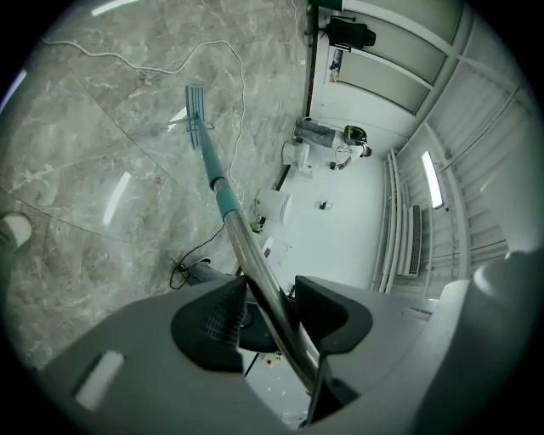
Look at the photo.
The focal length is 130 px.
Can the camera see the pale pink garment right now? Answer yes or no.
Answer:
No
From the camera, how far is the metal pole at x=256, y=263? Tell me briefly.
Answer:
0.3 ft, roughly.
